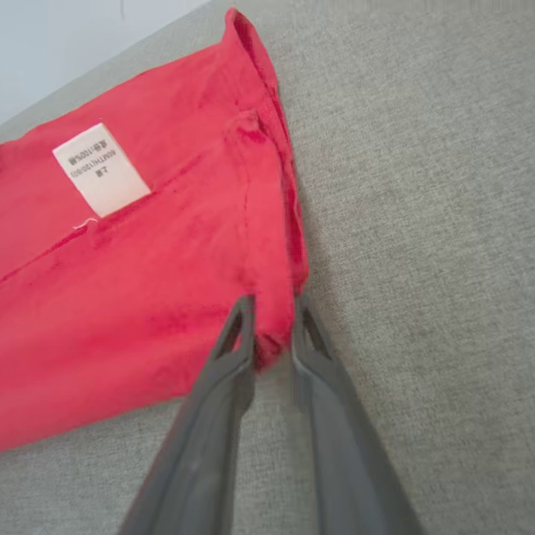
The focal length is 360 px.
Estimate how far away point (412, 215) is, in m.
0.13
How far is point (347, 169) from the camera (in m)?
0.15
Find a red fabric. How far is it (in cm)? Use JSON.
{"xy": [36, 324], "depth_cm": 16.2}
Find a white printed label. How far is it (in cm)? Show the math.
Location: (89, 154)
Opposite edges: (76, 136), (124, 205)
Apparent size = √((124 - 76)² + (205 - 136)²) = 84 px
Real size ≈ 3.4 cm
Depth = focal length · real size / apparent size = 360 · 3.4 / 84 = 14.6 cm
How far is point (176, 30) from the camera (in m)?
0.29
